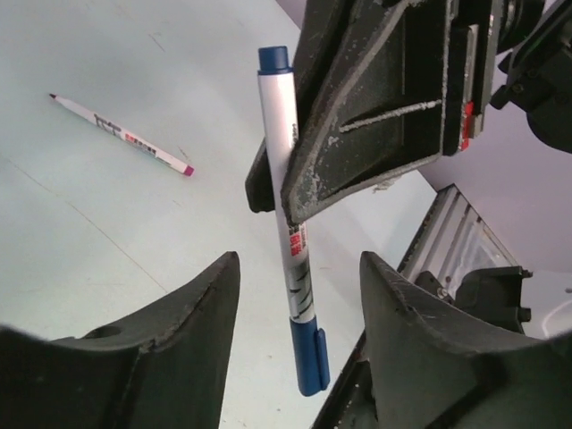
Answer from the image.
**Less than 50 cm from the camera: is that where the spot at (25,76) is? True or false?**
True.

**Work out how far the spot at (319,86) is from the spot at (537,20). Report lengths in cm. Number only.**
14.9

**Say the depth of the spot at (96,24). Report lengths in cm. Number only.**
39.6

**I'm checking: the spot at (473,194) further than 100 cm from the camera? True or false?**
False.

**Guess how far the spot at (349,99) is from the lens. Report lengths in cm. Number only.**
12.8

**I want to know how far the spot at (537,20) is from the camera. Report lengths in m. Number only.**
0.198

